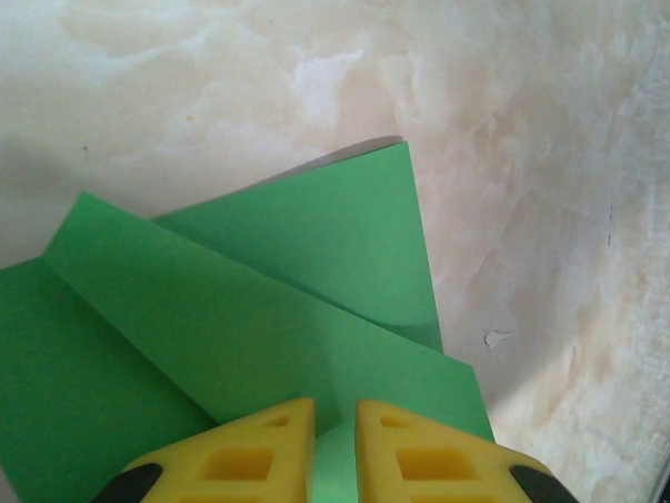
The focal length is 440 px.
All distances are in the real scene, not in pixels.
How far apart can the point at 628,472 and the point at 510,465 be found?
284 mm

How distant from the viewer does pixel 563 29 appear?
170 mm

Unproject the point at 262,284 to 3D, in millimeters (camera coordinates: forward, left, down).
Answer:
(84, 14, 6)

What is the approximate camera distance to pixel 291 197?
0.292 feet

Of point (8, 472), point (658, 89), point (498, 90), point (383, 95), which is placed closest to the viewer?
point (8, 472)

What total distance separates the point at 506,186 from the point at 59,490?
142 millimetres

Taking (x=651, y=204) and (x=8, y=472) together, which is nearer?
(x=8, y=472)

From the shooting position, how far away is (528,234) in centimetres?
16.1

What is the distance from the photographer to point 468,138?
13.1 centimetres

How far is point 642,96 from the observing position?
23.9 centimetres

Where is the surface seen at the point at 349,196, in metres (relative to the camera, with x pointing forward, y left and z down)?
(0.099, -0.003, -0.012)

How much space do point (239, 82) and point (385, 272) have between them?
55mm

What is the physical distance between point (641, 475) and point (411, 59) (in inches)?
13.02

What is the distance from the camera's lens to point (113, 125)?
0.068m

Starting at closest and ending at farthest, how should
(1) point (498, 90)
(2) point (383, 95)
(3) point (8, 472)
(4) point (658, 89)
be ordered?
(3) point (8, 472) → (2) point (383, 95) → (1) point (498, 90) → (4) point (658, 89)

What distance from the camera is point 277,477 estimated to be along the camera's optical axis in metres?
0.061

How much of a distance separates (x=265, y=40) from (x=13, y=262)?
58 millimetres

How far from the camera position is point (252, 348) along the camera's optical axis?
0.084 m

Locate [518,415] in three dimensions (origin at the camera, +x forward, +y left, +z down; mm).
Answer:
(166, -70, 63)

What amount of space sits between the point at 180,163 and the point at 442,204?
0.249ft

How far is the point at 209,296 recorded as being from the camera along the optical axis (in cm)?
7.7

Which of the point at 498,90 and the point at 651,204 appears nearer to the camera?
the point at 498,90
